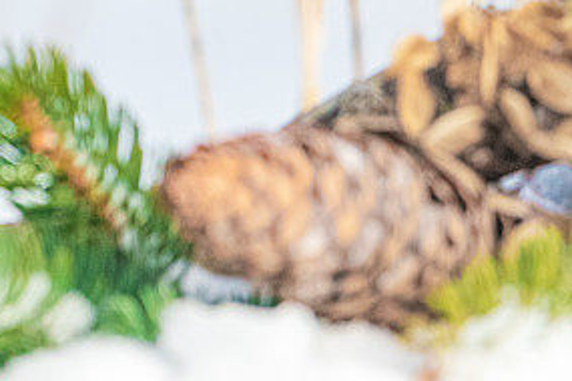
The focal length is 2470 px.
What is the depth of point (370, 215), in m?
0.622
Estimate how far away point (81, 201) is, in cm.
65.4
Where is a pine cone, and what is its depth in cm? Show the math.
Location: (330, 219)
Edge pixels: (161, 191), (494, 243)
Size in the image = √((494 - 161)² + (243 - 191)²) = 337 px
Physical size ≈ 8.5 cm
Depth = focal length × physical size / size in the image = 2470 × 8.5 / 337 = 62.3 cm
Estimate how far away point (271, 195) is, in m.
0.605
